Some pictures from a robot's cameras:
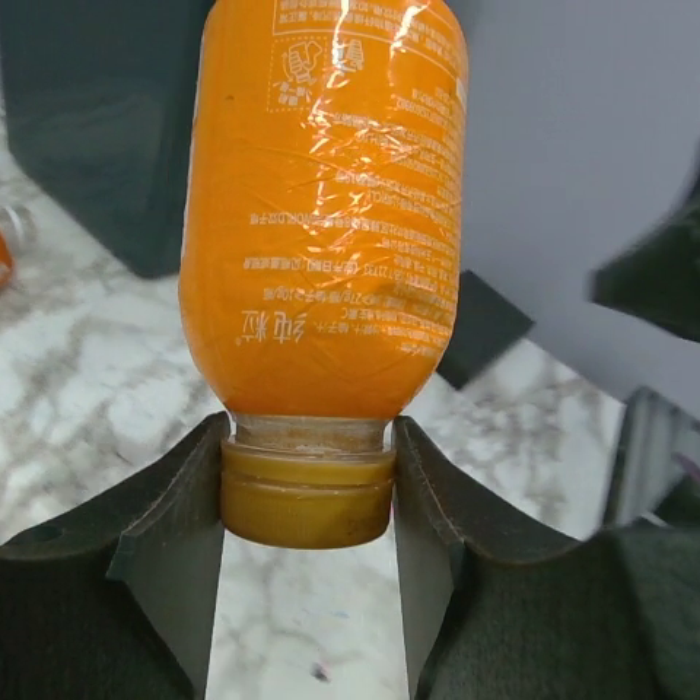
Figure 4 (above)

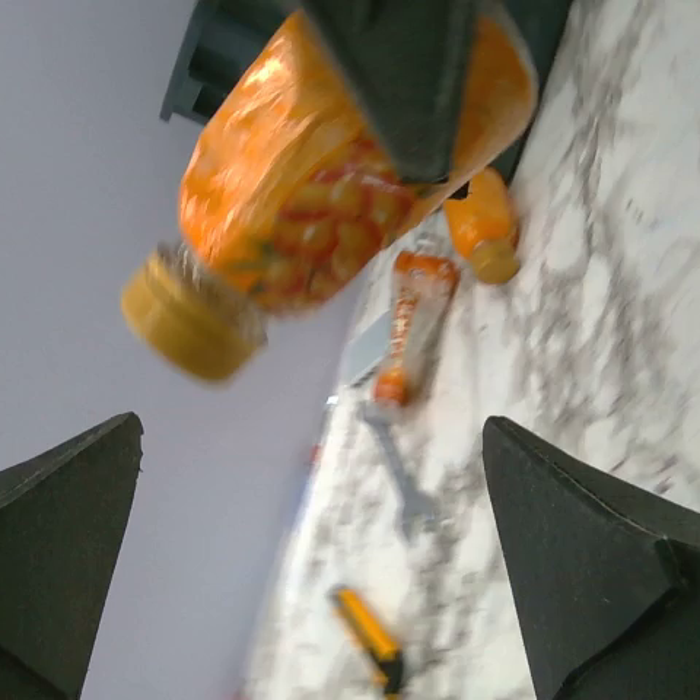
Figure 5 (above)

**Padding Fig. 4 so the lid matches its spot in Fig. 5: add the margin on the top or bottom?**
Bottom

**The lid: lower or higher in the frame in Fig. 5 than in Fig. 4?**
Higher

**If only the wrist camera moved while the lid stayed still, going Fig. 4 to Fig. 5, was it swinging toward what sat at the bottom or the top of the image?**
The bottom

